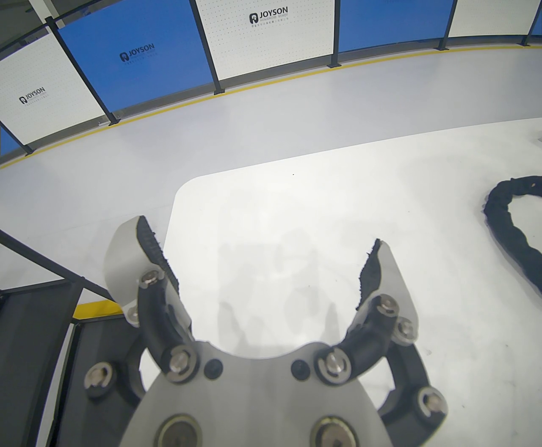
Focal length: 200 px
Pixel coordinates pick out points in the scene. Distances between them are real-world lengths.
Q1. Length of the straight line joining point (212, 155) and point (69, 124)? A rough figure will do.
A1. 257 cm.

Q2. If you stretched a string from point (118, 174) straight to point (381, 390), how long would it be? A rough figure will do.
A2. 234 cm.

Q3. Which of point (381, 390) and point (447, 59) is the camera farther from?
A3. Point (447, 59).

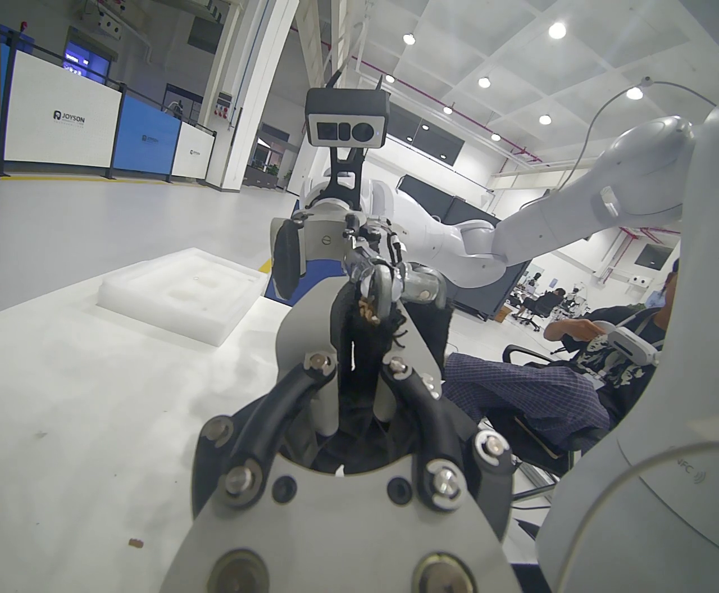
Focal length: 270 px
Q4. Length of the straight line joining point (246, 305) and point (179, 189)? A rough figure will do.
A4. 491 cm.

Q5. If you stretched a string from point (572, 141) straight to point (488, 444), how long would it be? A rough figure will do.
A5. 780 cm.

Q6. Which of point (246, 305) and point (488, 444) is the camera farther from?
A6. Point (246, 305).

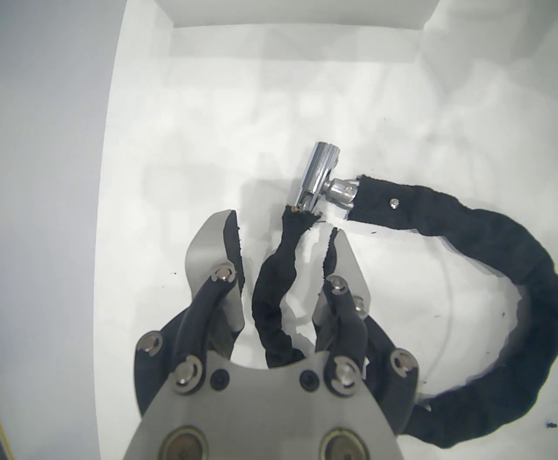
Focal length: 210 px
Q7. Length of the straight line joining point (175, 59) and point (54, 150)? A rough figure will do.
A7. 19 cm.

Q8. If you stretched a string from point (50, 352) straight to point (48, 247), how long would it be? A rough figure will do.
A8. 16 cm.

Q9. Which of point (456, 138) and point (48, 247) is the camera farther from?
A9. Point (48, 247).

